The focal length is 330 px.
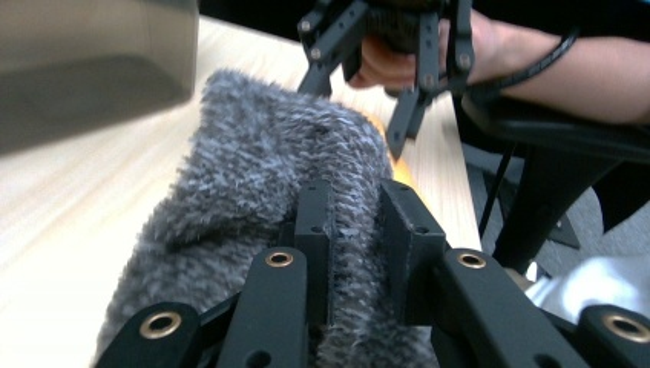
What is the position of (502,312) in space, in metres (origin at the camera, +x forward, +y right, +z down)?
(0.054, 0.029, 0.021)

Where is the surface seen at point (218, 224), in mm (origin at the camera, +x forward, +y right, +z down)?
(85, -27, 10)

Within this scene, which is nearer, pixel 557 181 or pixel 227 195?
pixel 227 195

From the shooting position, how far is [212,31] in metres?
0.47

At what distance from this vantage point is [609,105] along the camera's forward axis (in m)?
0.33

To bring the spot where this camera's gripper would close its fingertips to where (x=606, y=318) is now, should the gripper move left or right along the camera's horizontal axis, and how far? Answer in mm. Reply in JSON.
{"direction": "right", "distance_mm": 36}

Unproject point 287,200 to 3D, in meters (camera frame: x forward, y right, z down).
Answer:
(0.092, -0.010, 0.004)

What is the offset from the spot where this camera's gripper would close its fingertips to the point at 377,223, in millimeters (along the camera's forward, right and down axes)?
(-21, 5, 3)

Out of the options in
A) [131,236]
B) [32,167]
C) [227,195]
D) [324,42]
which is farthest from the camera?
[32,167]

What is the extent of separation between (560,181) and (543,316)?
45.6cm

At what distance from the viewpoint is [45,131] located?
0.801 ft

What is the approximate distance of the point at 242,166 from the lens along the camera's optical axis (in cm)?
8.5

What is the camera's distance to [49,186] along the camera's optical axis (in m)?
0.23

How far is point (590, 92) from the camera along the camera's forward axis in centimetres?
32.2

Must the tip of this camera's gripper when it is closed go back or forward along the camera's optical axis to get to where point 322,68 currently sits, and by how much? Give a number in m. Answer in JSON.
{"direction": "forward", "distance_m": 0.076}

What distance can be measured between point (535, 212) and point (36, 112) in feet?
1.81

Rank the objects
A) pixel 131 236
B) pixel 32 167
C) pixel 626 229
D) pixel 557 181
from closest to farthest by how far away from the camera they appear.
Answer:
pixel 131 236
pixel 32 167
pixel 557 181
pixel 626 229

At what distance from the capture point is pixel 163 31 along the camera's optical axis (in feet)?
0.87

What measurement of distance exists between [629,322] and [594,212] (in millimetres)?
1874

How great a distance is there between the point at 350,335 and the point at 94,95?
27.3cm

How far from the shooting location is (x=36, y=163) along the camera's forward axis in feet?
0.78

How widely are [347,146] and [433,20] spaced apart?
0.14m

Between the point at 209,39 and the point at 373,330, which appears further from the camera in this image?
the point at 209,39

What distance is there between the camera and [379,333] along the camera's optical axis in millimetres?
83

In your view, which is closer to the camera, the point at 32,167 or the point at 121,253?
the point at 121,253

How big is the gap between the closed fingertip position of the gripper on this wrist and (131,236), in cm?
16.7

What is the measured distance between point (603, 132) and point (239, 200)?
1.361 ft
